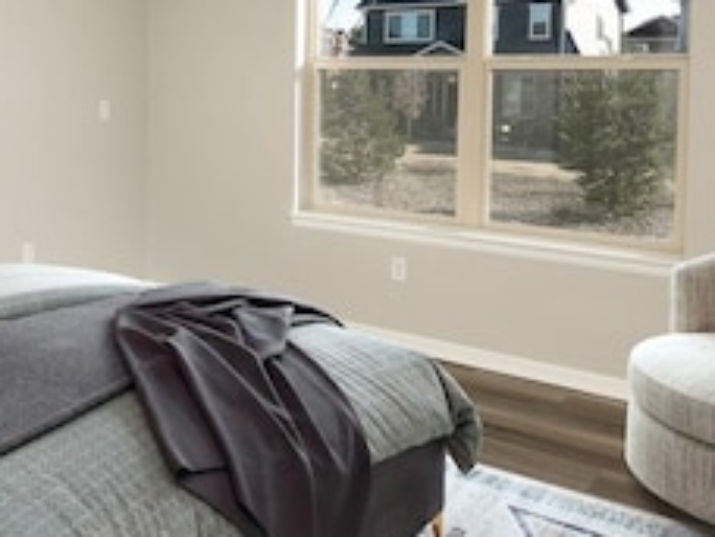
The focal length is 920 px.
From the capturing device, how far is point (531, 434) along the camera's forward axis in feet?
12.7

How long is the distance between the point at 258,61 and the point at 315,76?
311 millimetres

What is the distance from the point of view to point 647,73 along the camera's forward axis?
4282 millimetres

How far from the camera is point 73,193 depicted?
187 inches

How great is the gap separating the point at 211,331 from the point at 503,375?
2.42m

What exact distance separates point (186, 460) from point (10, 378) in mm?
436

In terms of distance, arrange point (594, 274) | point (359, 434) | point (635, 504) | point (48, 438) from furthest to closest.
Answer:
point (594, 274)
point (635, 504)
point (359, 434)
point (48, 438)

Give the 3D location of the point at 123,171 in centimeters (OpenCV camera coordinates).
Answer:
(-133, -54, 513)

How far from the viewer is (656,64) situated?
4234mm

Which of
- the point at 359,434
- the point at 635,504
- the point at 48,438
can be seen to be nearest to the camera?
the point at 48,438

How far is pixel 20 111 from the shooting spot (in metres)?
4.31

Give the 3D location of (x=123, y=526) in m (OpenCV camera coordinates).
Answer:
(-0.42, 0.46, 1.68)

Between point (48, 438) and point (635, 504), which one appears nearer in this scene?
point (48, 438)

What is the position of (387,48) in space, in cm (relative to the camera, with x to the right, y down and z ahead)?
(14, -112, 476)

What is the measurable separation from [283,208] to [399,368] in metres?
2.50

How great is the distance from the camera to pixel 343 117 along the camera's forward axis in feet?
16.1

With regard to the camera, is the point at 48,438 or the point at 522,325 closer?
the point at 48,438

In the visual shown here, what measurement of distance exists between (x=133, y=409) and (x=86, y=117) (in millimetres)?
3159

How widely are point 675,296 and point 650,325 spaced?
0.62 m

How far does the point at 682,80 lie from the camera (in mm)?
4190

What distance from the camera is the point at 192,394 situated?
2.05 m

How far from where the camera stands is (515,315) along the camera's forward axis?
4.54 meters

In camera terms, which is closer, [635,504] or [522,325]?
[635,504]
